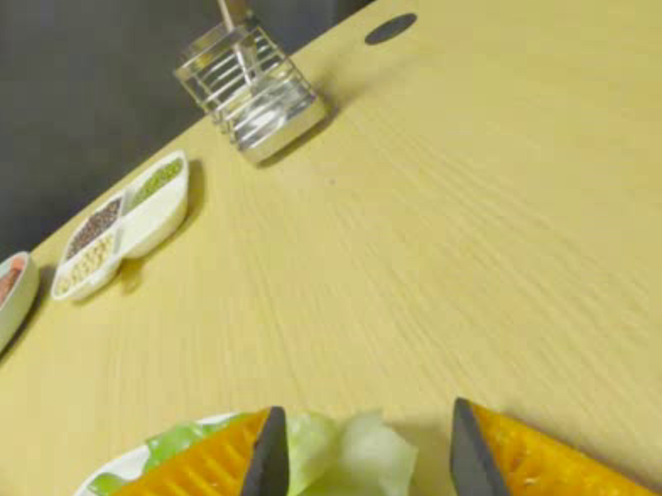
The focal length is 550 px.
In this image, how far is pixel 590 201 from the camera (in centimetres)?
21.9

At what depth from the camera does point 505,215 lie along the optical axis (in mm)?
242

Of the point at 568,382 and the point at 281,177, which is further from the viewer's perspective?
the point at 281,177

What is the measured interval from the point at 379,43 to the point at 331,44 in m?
0.098

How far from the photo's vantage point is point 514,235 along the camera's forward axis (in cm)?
22.9

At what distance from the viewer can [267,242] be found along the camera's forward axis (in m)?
0.337

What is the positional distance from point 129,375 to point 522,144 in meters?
0.269

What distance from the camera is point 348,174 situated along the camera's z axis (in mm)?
346

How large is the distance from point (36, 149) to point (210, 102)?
0.460 meters

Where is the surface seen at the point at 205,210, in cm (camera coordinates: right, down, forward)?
(-9.9, -3.3, 42.6)

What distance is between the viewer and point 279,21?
700 millimetres

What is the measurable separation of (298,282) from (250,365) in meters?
0.057

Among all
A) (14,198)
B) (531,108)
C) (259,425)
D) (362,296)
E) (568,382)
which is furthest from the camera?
(14,198)

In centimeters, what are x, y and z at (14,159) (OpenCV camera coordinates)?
(-47.8, -13.9, 72.4)

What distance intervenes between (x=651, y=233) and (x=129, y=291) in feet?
1.133

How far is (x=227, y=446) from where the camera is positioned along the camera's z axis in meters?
0.130

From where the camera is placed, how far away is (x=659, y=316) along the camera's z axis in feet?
0.529

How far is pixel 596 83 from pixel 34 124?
0.731 meters

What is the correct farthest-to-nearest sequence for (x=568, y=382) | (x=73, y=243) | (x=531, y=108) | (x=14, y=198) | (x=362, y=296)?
(x=14, y=198) > (x=73, y=243) > (x=531, y=108) > (x=362, y=296) > (x=568, y=382)

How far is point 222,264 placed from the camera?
34.5 cm

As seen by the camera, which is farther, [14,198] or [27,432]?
[14,198]

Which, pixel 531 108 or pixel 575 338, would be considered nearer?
pixel 575 338

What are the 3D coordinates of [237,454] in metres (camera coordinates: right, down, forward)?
(-0.024, 0.059, 0.126)
